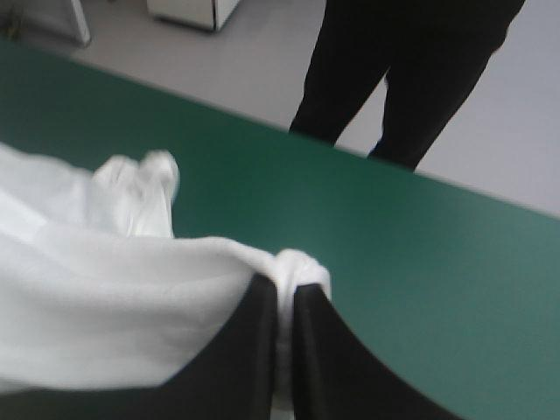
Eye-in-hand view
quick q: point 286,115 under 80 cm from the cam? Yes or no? No
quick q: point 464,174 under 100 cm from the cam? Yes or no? No
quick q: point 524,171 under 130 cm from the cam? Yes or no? No
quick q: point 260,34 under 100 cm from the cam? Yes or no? No
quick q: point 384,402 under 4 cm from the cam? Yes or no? No
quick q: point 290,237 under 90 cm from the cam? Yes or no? Yes
